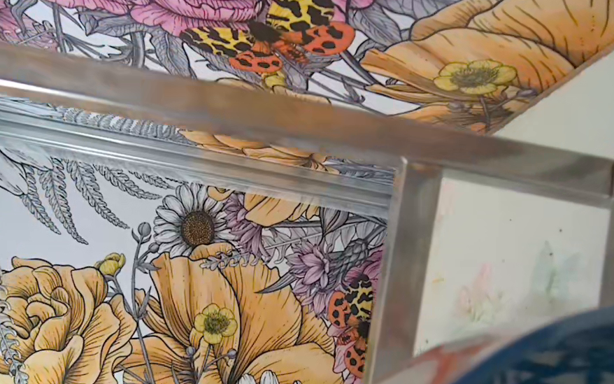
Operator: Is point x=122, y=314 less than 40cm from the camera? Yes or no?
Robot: no
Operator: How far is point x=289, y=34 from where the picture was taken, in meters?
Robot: 0.404
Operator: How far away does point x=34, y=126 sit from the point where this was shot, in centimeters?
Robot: 69.1
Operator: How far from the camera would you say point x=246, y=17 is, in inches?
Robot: 15.4
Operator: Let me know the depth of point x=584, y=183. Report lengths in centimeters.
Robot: 15.4
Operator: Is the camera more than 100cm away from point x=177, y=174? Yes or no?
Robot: no
